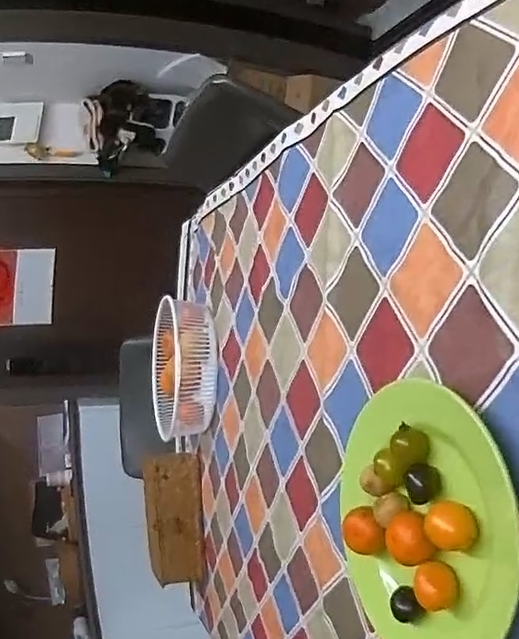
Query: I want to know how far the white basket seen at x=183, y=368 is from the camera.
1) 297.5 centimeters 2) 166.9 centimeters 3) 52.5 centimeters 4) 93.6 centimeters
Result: 4) 93.6 centimeters
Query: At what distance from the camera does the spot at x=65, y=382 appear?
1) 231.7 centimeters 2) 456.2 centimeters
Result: 1) 231.7 centimeters
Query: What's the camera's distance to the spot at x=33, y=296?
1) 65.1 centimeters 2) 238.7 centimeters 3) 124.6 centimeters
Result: 2) 238.7 centimeters
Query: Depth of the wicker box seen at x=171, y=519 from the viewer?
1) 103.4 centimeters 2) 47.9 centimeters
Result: 1) 103.4 centimeters
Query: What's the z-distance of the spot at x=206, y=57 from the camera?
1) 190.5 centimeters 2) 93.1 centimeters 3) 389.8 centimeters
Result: 1) 190.5 centimeters
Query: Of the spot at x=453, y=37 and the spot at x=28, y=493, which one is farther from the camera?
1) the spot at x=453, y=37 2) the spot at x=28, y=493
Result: 2) the spot at x=28, y=493
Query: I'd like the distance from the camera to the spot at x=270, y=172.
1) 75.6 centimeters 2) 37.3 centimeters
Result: 1) 75.6 centimeters
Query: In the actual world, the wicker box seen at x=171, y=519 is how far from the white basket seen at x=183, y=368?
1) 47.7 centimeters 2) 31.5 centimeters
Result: 2) 31.5 centimeters
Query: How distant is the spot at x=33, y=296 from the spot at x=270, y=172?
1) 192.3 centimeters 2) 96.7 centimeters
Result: 1) 192.3 centimeters
